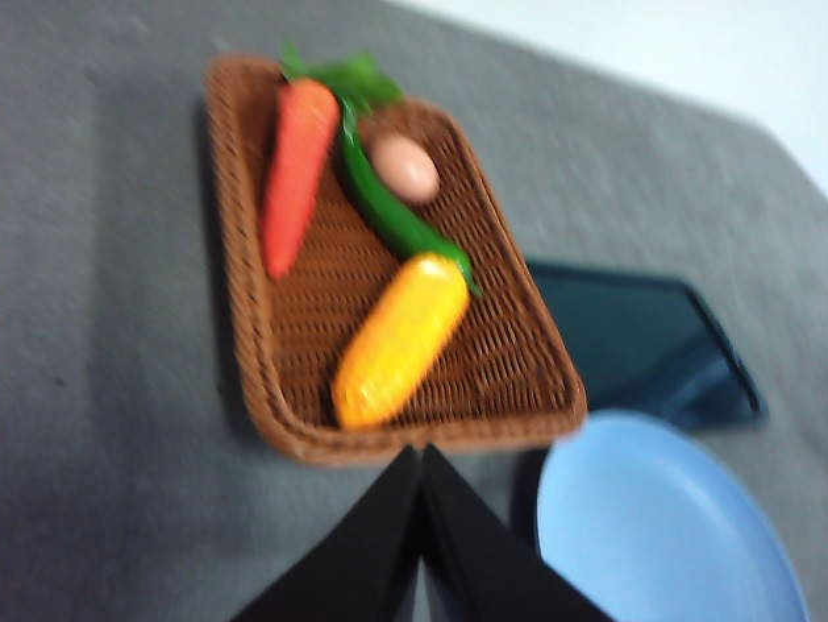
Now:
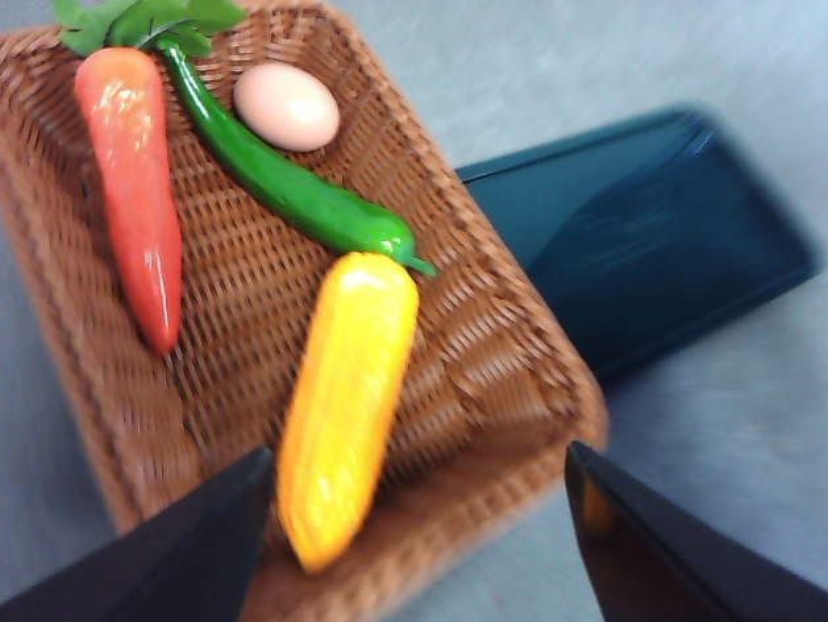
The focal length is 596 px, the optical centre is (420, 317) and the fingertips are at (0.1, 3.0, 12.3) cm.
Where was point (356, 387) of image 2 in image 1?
[416, 328]
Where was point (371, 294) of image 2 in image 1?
[439, 280]
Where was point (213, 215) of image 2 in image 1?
[329, 214]
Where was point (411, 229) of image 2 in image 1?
[471, 260]
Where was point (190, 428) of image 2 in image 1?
[275, 333]
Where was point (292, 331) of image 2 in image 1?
[362, 302]
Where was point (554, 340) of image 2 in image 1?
[561, 355]
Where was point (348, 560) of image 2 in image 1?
[375, 431]
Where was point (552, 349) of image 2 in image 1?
[557, 361]
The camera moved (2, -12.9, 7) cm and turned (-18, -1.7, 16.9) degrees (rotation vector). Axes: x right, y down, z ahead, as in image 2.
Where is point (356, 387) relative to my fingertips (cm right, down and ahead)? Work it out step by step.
Same point in image 1: (416, 328)
Lens distortion: small
Corrected for the turn = (416, 328) rotated by (18, 1.7, -16.9) degrees = (409, 136)
Parallax in y = 136 − 387 = -251 px
Pixels from centre = 136 − 317 = -181 px
Depth = (focal length × move down − pixels from centre × move ahead) / parallax = (596 × (-12.9) − (-181) × 7) / (-251) = (-7688.4 − (-1267)) / (-251) = -6421.4 / (-251) = 25.6 cm
Right of the camera = (x − centre x) × depth / focal length = (356 − 420) × 25.6 / 596 = -2.7 cm
Down from the camera = (y − centre y) × depth / focal length = (387 − 317) × 25.6 / 596 = 3.0 cm
From the fingertips = (right, down, depth) − fingertips = (-2.7, 3.0, 25.6) − (0.1, 3.0, 12.3) = (-2.8, 0.0, 13.3) cm
Between the fingers? no
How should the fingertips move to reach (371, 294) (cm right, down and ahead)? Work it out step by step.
Same point in image 1: (439, 280)
Lens distortion: small
Corrected for the turn = (439, 280) rotated by (18, 1.7, -16.9) degrees = (417, 77)
Parallax in y = 77 − 294 = -217 px
Pixels from centre = 77 − 317 = -240 px
Depth = (focal length × move down − pixels from centre × move ahead) / parallax = (596 × (-12.9) − (-240) × 7) / (-217) = (-7688.4 − (-1680)) / (-217) = -6008.4 / (-217) = 27.7 cm
Right of the camera = (x − centre x) × depth / focal length = (371 − 420) × 27.7 / 596 = -2.3 cm
Down from the camera = (y − centre y) × depth / focal length = (294 − 317) × 27.7 / 596 = -1.1 cm
From the fingertips = (right, down, depth) − fingertips = (-2.3, -1.1, 27.7) − (0.1, 3.0, 12.3) = (-2.4, -4.1, 15.4) cm
Between the fingers? no
